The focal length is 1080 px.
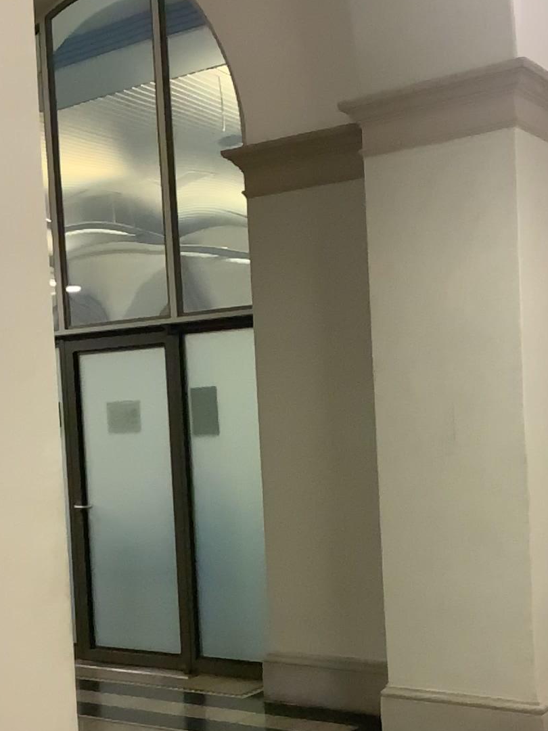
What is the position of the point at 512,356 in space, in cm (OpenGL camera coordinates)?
(103, 4, -464)

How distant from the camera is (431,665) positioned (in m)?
4.86

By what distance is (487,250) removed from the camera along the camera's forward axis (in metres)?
4.69

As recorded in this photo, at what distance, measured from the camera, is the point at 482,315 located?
470 centimetres

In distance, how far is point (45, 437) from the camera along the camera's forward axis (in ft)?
7.78

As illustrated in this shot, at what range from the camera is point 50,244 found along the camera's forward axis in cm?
244

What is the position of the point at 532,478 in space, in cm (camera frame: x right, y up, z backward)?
(113, -49, -465)

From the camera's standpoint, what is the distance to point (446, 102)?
4855mm

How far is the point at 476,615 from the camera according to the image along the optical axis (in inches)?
185

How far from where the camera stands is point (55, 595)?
2.37 metres

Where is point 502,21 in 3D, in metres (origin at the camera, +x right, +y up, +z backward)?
(0.96, 1.44, -4.63)

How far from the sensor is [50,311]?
7.89 ft
